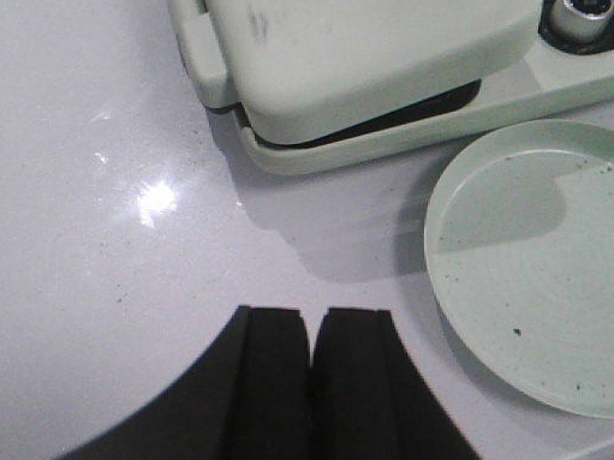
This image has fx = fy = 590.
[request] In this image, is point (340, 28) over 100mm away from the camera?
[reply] Yes.
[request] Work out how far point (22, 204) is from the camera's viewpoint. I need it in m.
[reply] 0.380m.
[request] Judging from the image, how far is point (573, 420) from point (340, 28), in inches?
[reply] 9.7in.
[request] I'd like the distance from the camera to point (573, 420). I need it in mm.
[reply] 326mm.
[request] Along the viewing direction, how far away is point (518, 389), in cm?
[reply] 31.2cm.
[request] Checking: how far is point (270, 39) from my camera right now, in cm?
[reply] 30.6cm.
